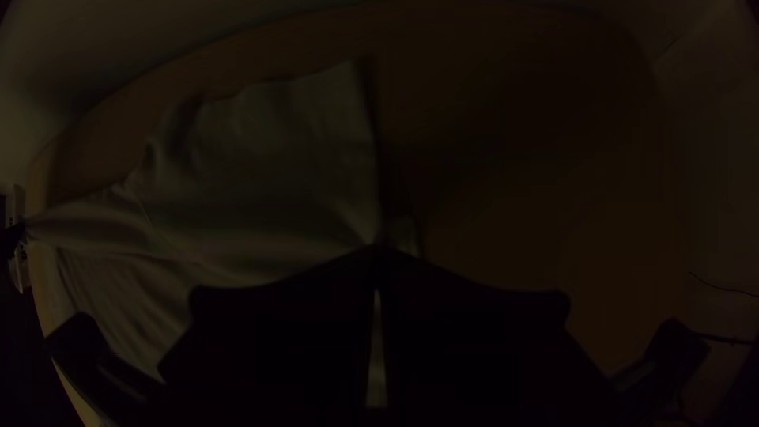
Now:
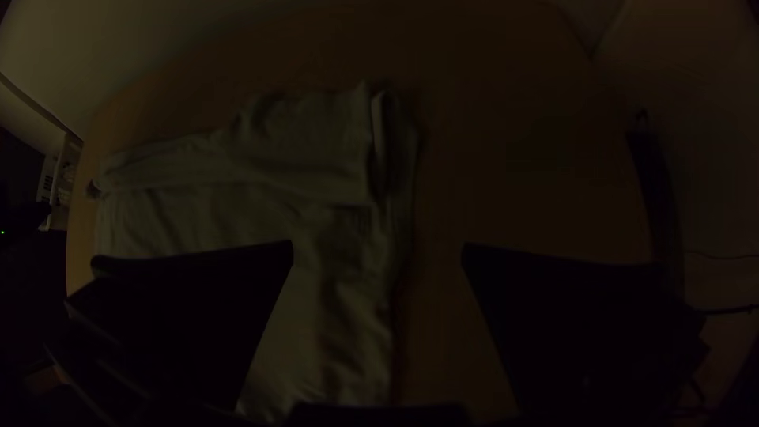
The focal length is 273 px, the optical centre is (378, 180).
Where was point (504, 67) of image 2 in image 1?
[600, 199]
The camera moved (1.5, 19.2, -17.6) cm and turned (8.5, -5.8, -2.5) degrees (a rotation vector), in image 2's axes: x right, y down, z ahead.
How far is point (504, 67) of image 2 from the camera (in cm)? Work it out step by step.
In image 1: (600, 199)
Lens distortion: too large to triangulate
Depth by eye ≈ 30.8 cm
